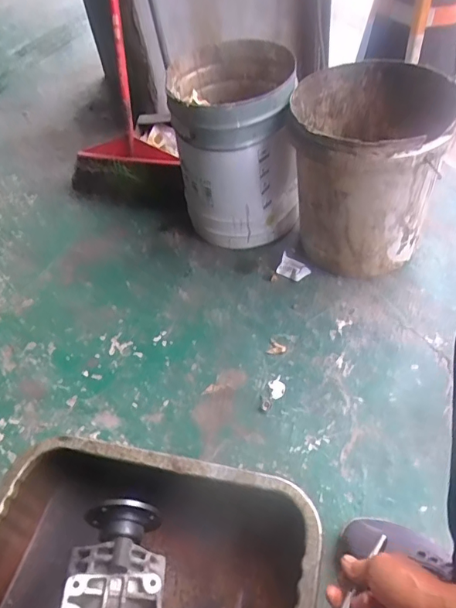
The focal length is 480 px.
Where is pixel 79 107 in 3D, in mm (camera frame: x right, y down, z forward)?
(-490, -646, 1590)

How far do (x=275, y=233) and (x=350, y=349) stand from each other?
1.068ft

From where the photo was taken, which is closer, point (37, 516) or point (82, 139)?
point (37, 516)

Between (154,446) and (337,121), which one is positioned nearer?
(154,446)

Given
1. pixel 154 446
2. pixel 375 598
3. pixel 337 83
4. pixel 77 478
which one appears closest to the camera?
pixel 375 598

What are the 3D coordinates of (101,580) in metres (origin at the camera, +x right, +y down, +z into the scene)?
(-0.143, 0.313, 0.547)

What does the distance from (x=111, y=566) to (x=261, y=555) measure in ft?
0.677

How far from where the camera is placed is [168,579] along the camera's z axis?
64.2 centimetres

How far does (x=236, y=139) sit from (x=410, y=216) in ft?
1.180

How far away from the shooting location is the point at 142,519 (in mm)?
606

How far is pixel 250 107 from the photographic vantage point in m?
0.819

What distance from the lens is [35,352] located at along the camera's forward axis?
0.927 metres

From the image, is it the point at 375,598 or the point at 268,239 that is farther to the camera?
the point at 268,239

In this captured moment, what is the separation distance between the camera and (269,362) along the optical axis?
0.882 m

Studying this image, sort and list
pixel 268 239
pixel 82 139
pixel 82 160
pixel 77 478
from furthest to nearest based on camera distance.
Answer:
pixel 82 139, pixel 82 160, pixel 268 239, pixel 77 478

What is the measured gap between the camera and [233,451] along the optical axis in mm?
763

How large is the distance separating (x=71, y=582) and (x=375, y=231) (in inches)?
28.57

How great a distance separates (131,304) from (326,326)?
39.8 cm

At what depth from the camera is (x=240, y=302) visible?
3.166 ft

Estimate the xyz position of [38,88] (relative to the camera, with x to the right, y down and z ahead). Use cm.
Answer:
(-67.3, -76.4, 171.1)

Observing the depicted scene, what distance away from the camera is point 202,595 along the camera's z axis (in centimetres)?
62.9

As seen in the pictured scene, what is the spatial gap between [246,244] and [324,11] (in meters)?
0.516

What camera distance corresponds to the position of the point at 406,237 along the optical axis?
36.66 inches
